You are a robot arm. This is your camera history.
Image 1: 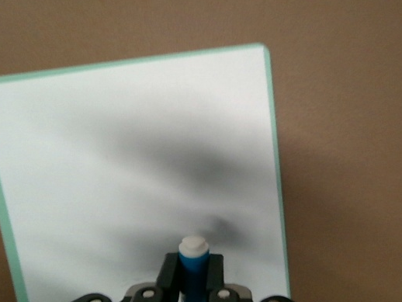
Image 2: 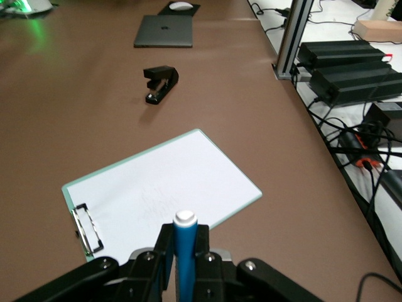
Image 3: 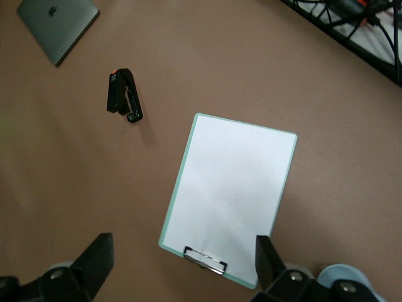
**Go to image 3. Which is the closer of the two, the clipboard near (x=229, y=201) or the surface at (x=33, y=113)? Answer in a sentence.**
Of the clipboard near (x=229, y=201) and the surface at (x=33, y=113), the shallower in depth is the clipboard near (x=229, y=201).

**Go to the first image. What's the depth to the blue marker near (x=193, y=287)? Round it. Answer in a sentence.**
The camera is separated from the blue marker near (x=193, y=287) by 6 inches.

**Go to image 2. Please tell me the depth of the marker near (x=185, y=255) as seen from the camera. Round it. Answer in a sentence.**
As far as I can tell, the marker near (x=185, y=255) is 6 inches from the camera.

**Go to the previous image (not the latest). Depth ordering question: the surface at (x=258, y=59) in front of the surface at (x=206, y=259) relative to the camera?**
No

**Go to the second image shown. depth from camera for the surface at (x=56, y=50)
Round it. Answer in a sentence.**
The scene depth at the surface at (x=56, y=50) is 33 inches.

